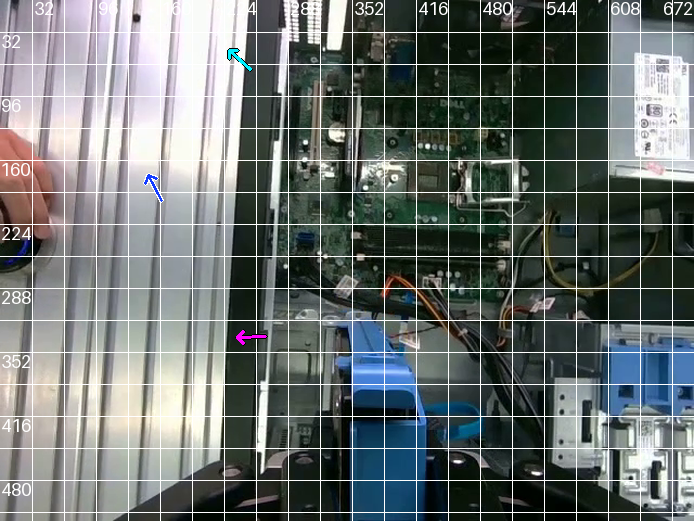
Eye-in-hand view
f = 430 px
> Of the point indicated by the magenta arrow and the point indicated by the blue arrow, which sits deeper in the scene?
The point indicated by the blue arrow.
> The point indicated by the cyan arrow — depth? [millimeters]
451mm.
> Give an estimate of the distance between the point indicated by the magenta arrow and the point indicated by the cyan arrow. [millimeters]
334mm.
